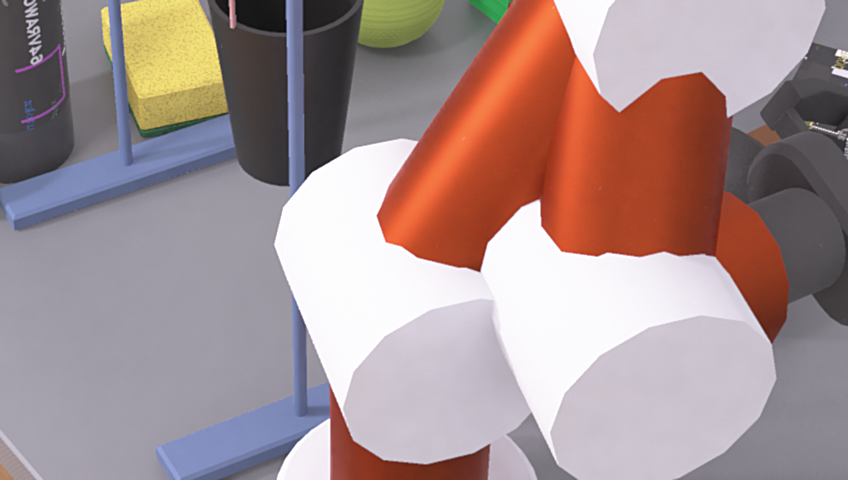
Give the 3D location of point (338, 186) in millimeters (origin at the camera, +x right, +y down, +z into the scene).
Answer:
(-40, -25, 1118)

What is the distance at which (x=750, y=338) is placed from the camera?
3.320 feet

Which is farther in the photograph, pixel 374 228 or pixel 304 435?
pixel 304 435

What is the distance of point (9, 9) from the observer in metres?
1.355

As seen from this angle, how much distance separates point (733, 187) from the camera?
1.421m

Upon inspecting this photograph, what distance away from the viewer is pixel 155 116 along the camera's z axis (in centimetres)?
146.6

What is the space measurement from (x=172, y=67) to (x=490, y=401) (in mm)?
452

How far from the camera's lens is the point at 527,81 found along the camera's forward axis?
1.029 metres

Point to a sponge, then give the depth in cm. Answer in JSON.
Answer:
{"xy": [168, 65], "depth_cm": 147.4}

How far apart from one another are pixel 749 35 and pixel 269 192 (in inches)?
19.80

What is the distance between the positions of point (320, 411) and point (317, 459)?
0.060m

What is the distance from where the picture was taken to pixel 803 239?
3.607ft

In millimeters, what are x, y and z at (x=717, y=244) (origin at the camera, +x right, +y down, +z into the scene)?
(131, 2, 1055)

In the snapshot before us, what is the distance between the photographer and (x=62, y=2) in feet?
5.170

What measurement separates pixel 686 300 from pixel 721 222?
7.8cm

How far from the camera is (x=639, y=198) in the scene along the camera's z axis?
1011mm

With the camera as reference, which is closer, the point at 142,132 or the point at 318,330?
the point at 318,330

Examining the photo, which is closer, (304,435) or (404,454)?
(404,454)
